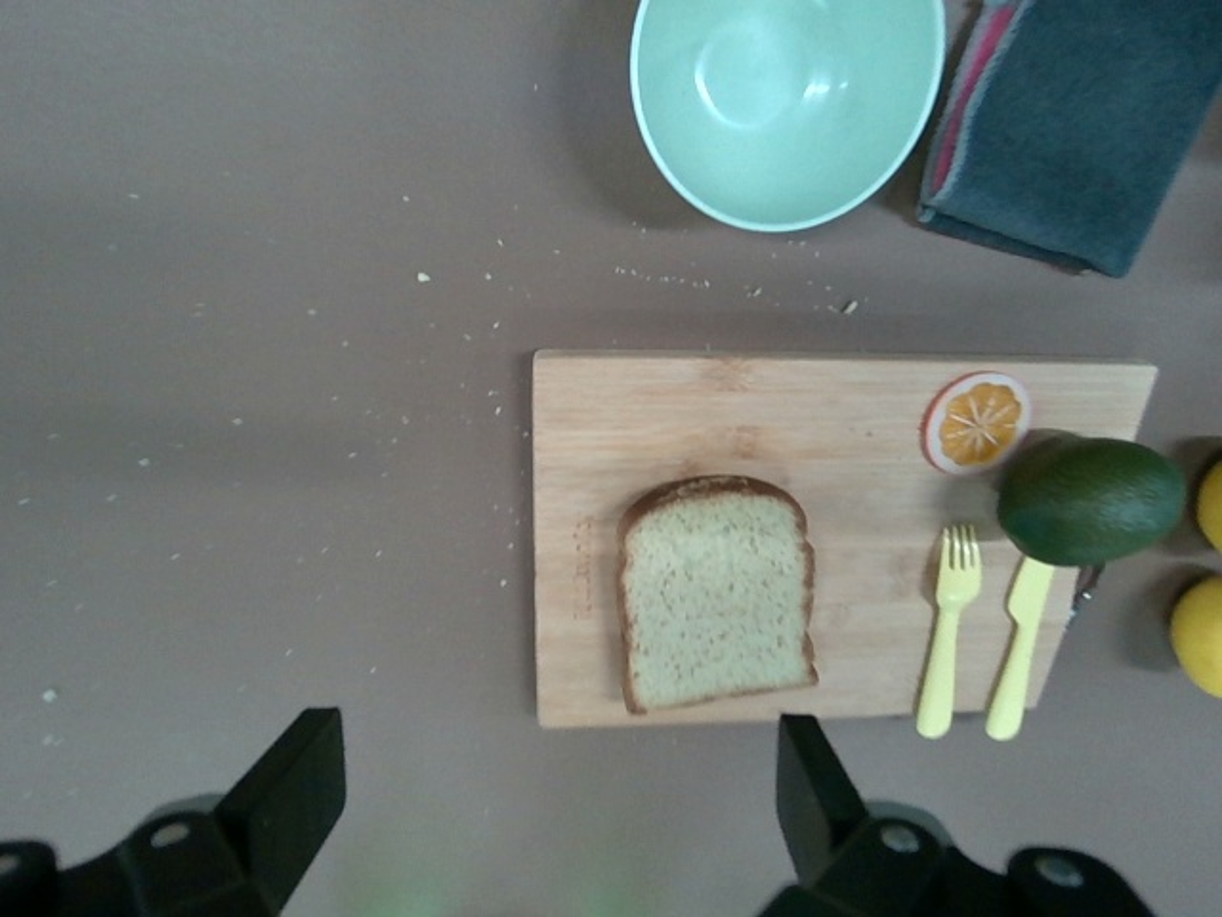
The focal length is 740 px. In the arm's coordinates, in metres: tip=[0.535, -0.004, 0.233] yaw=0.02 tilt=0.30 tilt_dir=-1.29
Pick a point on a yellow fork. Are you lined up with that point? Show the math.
Yellow fork: pixel (957, 593)
Spot straight below the gripper: (552, 404)
Gap right in the image ≈ 0.229 m
Gap up in the image ≈ -0.123 m
Image right, in the arm's axes = (cos(yaw), sin(yaw)) = (cos(0.02), sin(0.02)) = (1.000, 0.020)
Image up, in the arm's axes = (-sin(yaw), cos(yaw)) = (-0.020, 1.000)
Move = gap right · image right + gap up · image up = 0.229 · (1.000, 0.020) + (-0.123) · (-0.020, 1.000) = (0.231, -0.118) m
Target = tip + move = (0.535, -0.004) + (0.231, -0.118) = (0.766, -0.122) m
Length of the move = √(0.231² + (-0.118)²) = 0.259 m
Lined up (within 0.02 m)? 0.259 ≥ 0.02, so no
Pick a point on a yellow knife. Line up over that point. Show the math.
Yellow knife: pixel (1028, 593)
Spot straight below the gripper: (552, 404)
Gap right in the image ≈ 0.278 m
Gap up in the image ≈ -0.131 m
Image right, in the arm's axes = (cos(yaw), sin(yaw)) = (cos(0.02), sin(0.02)) = (1.000, 0.020)
Image up, in the arm's axes = (-sin(yaw), cos(yaw)) = (-0.020, 1.000)
Move = gap right · image right + gap up · image up = 0.278 · (1.000, 0.020) + (-0.131) · (-0.020, 1.000) = (0.281, -0.125) m
Target = tip + move = (0.535, -0.004) + (0.281, -0.125) = (0.816, -0.129) m
Length of the move = √(0.281² + (-0.125)²) = 0.308 m
Lined up already (within 0.02 m)? 0.308 ≥ 0.02, so no
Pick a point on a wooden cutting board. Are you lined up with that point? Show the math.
Wooden cutting board: pixel (825, 428)
Spot straight below the gripper: (552, 404)
Gap right in the image ≈ 0.142 m
Gap up in the image ≈ -0.020 m
Image right, in the arm's axes = (cos(yaw), sin(yaw)) = (cos(0.02), sin(0.02)) = (1.000, 0.020)
Image up, in the arm's axes = (-sin(yaw), cos(yaw)) = (-0.020, 1.000)
Move = gap right · image right + gap up · image up = 0.142 · (1.000, 0.020) + (-0.020) · (-0.020, 1.000) = (0.142, -0.017) m
Target = tip + move = (0.535, -0.004) + (0.142, -0.017) = (0.677, -0.021) m
Length of the move = √(0.142² + (-0.017)²) = 0.143 m
Lined up (within 0.02 m)? 0.143 ≥ 0.02, so no
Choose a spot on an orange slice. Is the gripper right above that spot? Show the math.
Orange slice: pixel (978, 421)
Spot straight below the gripper: (552, 404)
Gap right in the image ≈ 0.223 m
Gap up in the image ≈ -0.016 m
Image right, in the arm's axes = (cos(yaw), sin(yaw)) = (cos(0.02), sin(0.02)) = (1.000, 0.020)
Image up, in the arm's axes = (-sin(yaw), cos(yaw)) = (-0.020, 1.000)
Move = gap right · image right + gap up · image up = 0.223 · (1.000, 0.020) + (-0.016) · (-0.020, 1.000) = (0.223, -0.012) m
Target = tip + move = (0.535, -0.004) + (0.223, -0.012) = (0.758, -0.016) m
Length of the move = √(0.223² + (-0.012)²) = 0.223 m
Lined up (within 0.02 m)? 0.223 ≥ 0.02, so no
